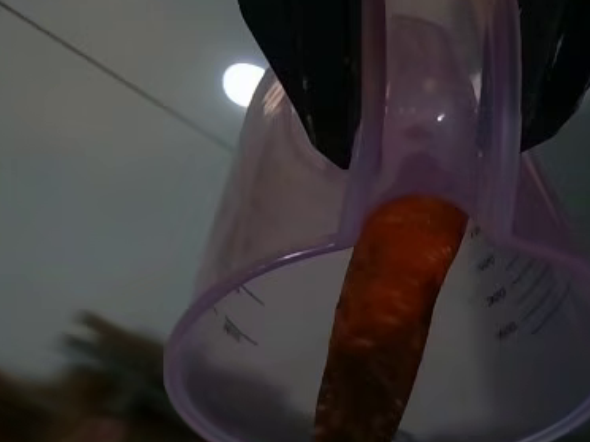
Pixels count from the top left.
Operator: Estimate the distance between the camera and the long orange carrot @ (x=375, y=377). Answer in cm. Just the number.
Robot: 8.7
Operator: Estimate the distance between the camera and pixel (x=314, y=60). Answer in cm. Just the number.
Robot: 7.8
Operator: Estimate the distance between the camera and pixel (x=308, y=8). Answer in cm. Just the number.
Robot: 7.3
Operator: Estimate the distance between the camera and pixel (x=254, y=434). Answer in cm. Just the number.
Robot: 14.8
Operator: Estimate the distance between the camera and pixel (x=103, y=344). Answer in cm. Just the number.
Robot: 81.8
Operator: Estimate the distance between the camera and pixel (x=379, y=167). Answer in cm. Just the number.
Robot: 8.9
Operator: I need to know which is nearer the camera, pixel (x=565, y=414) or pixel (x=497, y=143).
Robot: pixel (x=497, y=143)
